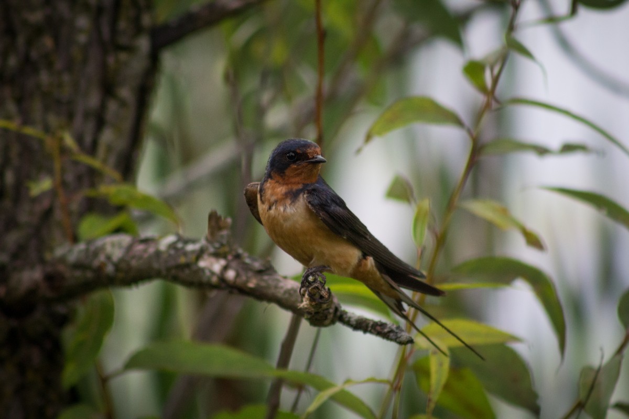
Query: What's the depth of the barn swallow at 329,229 in this frame? Roughly is fine.
Result: 48 cm.
Query: Using depth, how far is the barn swallow at 329,229 from the spot at pixel 85,85? Roughly is fine.
Result: 26 cm.
Query: whats closer to the camera the spot at pixel 307,194 or the spot at pixel 13,84
Result: The spot at pixel 307,194.
Query: Is the spot at pixel 85,85 set back farther from the camera than the spot at pixel 77,360?
Result: Yes.
Query: Next, the distance between the spot at pixel 13,84 and the spot at pixel 307,194. Roughly is fine.
Result: 26 cm.
